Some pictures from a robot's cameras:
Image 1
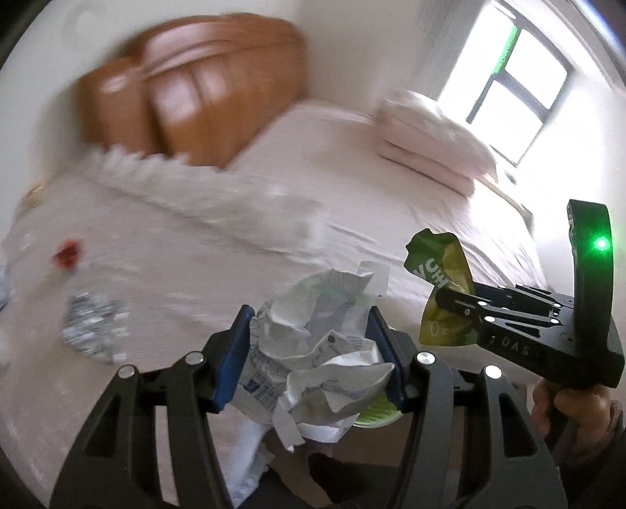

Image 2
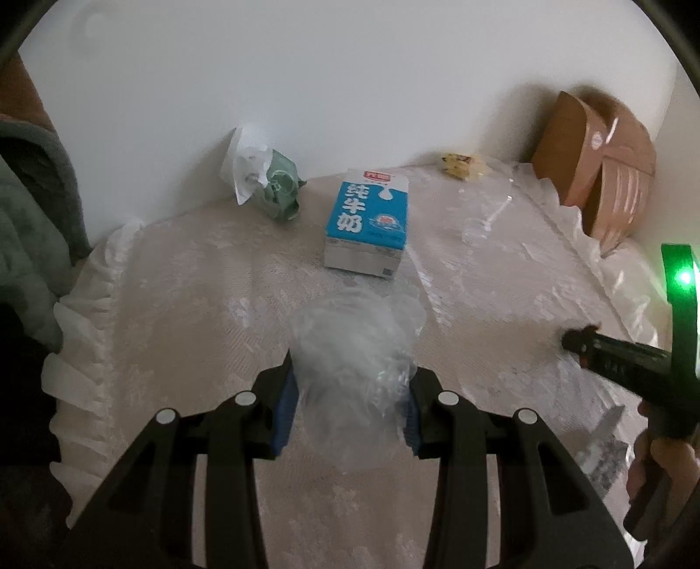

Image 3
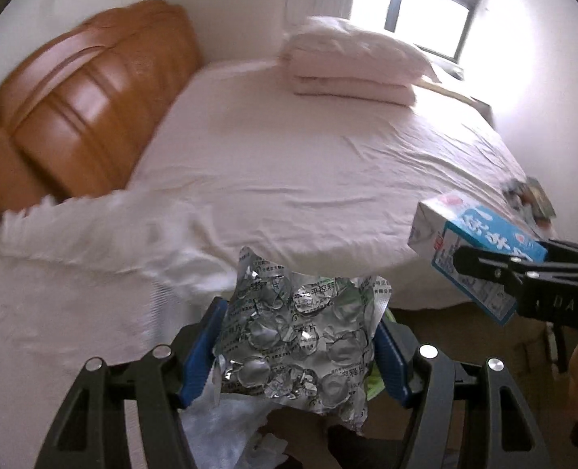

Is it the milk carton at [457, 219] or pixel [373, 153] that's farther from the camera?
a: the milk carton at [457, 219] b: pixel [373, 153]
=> b
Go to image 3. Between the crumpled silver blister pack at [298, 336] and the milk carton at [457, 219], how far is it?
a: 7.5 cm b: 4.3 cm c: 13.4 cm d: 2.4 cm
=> c
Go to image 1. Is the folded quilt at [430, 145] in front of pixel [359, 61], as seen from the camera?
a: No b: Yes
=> b
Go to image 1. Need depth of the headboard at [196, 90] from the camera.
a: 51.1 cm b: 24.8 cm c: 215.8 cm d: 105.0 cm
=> a
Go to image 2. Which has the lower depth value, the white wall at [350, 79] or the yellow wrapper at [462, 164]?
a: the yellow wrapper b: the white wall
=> b
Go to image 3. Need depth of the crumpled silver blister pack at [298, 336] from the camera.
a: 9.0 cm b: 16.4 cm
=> a
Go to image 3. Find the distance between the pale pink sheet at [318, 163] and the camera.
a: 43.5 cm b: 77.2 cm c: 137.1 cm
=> b
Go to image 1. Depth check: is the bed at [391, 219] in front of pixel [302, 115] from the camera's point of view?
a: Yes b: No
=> a
